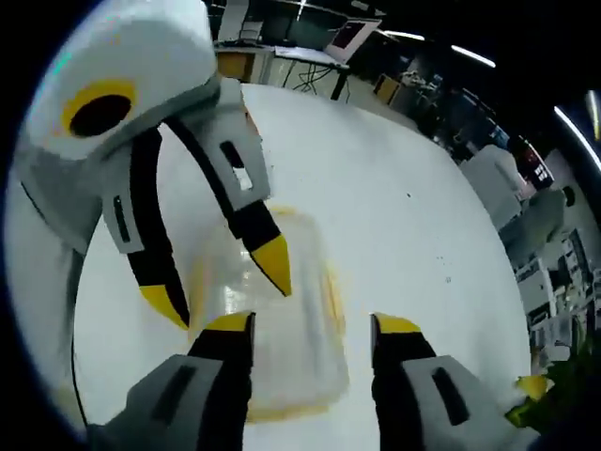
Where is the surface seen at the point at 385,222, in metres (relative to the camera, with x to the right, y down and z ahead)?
(0.139, -0.011, 0.340)

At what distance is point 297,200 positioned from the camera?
0.303 meters

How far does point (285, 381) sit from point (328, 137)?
0.486 meters

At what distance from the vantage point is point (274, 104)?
492mm

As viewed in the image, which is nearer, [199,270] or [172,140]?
[199,270]

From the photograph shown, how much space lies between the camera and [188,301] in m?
0.177

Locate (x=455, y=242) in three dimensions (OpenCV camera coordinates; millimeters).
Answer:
(364, 36, 392)

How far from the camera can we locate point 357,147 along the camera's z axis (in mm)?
467

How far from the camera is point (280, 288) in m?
0.124

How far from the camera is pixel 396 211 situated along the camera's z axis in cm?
36.8

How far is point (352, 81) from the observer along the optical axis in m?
4.071

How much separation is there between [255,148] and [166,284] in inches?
3.70

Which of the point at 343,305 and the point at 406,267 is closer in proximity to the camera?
the point at 343,305

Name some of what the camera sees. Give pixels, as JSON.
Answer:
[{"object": "clear plastic food container", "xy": [272, 319]}]

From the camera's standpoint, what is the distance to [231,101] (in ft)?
0.236

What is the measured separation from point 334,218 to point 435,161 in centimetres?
66.3

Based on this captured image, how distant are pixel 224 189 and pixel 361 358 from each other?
0.230 metres

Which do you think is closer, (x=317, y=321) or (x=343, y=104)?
(x=317, y=321)
